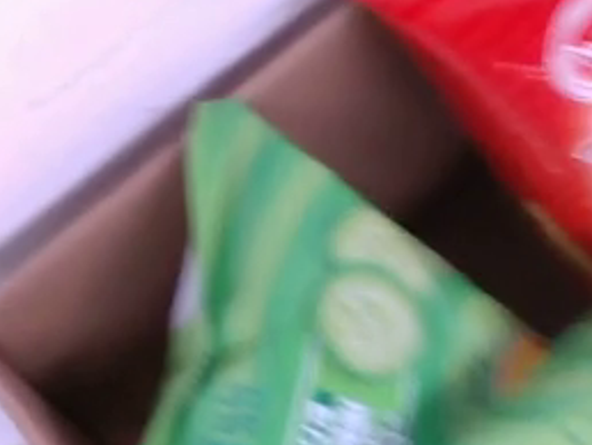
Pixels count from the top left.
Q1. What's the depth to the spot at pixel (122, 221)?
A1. 0.40 m from the camera.

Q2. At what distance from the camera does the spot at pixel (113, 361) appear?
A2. Its depth is about 0.46 m.

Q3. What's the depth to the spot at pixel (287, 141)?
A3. Roughly 0.38 m.

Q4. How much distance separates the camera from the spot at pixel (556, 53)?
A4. That's 0.37 m.

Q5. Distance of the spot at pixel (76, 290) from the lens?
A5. Somewhere near 0.41 m.

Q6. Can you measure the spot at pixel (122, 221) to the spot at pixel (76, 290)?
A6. About 0.03 m apart.

